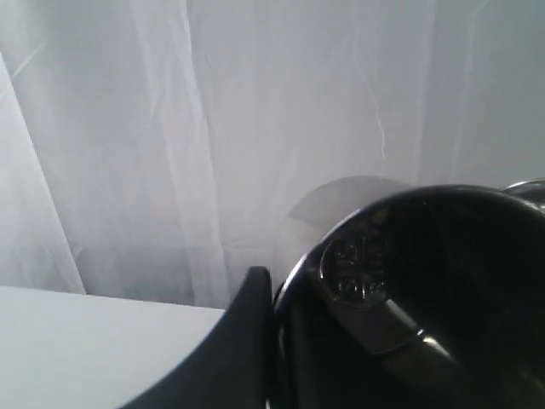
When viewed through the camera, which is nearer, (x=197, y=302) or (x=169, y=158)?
(x=169, y=158)

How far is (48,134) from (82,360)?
31.0 centimetres

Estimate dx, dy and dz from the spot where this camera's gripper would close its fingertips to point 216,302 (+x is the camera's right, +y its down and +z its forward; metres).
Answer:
(-0.094, 0.166, 0.591)

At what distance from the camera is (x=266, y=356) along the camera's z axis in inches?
3.14

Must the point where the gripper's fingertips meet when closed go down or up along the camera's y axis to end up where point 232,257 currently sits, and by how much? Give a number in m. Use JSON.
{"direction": "down", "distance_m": 0.081}

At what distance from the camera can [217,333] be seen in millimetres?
82

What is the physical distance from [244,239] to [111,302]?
220 mm

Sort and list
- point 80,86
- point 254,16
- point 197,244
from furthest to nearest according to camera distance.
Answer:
point 197,244
point 80,86
point 254,16

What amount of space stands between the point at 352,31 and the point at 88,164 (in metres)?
0.408

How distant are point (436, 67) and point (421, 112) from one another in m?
0.053

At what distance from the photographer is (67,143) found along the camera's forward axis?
0.597 meters

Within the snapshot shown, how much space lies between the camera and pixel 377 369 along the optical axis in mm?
70

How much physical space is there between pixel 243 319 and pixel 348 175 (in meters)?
0.475

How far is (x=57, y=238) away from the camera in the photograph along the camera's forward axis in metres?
0.692

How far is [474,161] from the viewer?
50.9 cm

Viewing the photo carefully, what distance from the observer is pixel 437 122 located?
0.493 meters

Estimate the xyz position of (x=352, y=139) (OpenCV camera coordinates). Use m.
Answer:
(0.101, -0.058, 0.522)

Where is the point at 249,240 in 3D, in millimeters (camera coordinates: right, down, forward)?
(-32, 83, 633)

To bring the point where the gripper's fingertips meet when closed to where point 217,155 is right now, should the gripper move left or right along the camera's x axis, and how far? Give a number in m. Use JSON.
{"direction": "left", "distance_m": 0.074}

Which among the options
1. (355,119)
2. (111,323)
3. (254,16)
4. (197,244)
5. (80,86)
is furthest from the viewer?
(197,244)

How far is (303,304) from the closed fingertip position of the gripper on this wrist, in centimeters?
2.8

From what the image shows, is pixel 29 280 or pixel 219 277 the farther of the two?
pixel 29 280

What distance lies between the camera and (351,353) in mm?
75

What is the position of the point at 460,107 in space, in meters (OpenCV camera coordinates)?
(0.215, -0.089, 0.480)

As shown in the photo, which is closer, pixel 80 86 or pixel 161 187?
pixel 80 86

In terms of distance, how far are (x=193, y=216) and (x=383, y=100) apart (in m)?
0.318

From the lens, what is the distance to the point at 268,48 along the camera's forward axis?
1.586 feet
